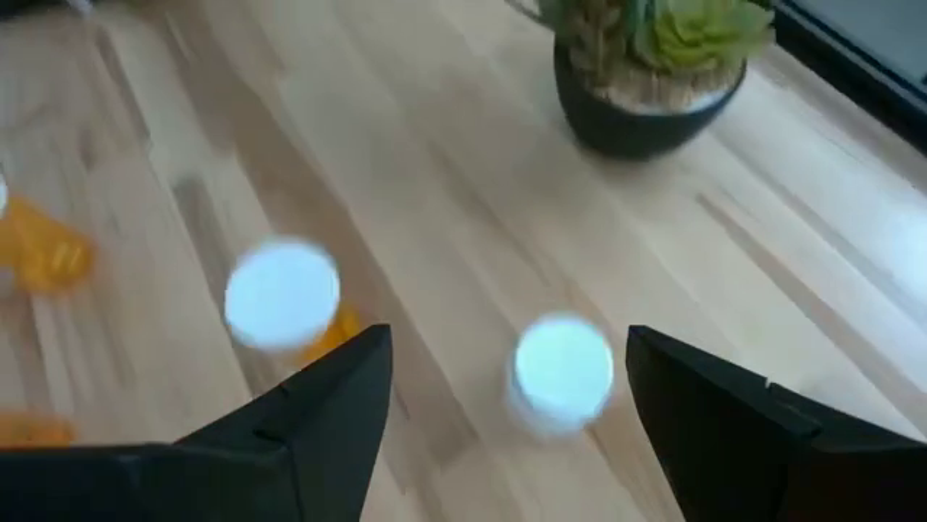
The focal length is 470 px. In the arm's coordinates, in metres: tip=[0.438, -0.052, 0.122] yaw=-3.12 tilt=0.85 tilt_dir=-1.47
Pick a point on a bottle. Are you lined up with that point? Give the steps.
Bottle: at (562, 367)
Going straight down, the gripper lands at: (518, 399)
Gap right in the image: about 0.016 m
Gap up in the image: about 0.010 m
Image right, in the arm's axes = (cos(yaw), sin(yaw)) = (cos(-3.12), sin(-3.12)) = (-1.000, -0.022)
Image up, in the arm's axes = (-sin(yaw), cos(yaw)) = (0.022, -1.000)
Move = gap right * image right + gap up * image up = 0.016 * (-1.000, -0.022) + 0.010 * (0.022, -1.000) = (-0.016, -0.010) m
New position = tip + move = (0.438, -0.052) + (-0.016, -0.010) = (0.422, -0.062) m
Distance to move = sqrt((-0.016)^2 + (-0.010)^2) = 0.019 m
Lined up (within 0.02 m)? 0.019 < 0.02, so yes
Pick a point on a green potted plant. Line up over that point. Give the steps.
Green potted plant: at (653, 58)
Going straight down, the gripper lands at: (518, 399)
Gap right in the image: about 0.076 m
Gap up in the image: about 0.163 m
Image right, in the arm's axes = (cos(yaw), sin(yaw)) = (cos(-3.12), sin(-3.12)) = (-1.000, -0.022)
Image up, in the arm's axes = (-sin(yaw), cos(yaw)) = (0.022, -1.000)
Move = gap right * image right + gap up * image up = 0.076 * (-1.000, -0.022) + 0.163 * (0.022, -1.000) = (-0.072, -0.165) m
New position = tip + move = (0.438, -0.052) + (-0.072, -0.165) = (0.366, -0.217) m
Distance to move = sqrt((-0.072)^2 + (-0.165)^2) = 0.180 m
Lined up to begin with (within 0.02 m)? 0.180 >= 0.02, so no
